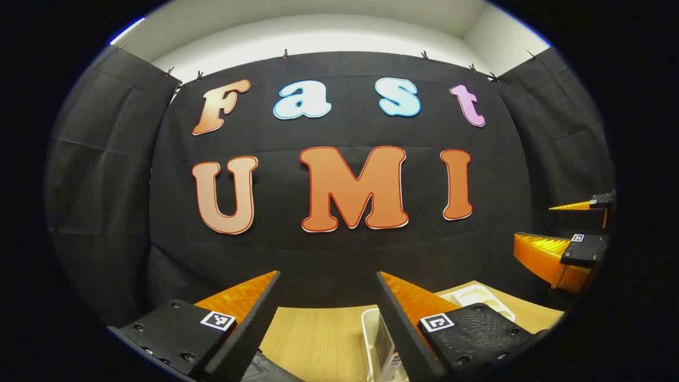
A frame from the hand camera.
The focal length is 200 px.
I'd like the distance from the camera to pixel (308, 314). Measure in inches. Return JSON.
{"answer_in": 24}
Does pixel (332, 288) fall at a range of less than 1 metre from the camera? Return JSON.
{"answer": true}
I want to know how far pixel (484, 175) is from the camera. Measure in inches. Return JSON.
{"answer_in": 28}
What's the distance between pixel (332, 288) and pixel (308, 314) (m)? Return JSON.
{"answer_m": 0.17}
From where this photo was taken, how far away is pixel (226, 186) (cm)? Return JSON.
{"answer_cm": 66}
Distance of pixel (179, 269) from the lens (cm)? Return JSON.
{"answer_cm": 63}
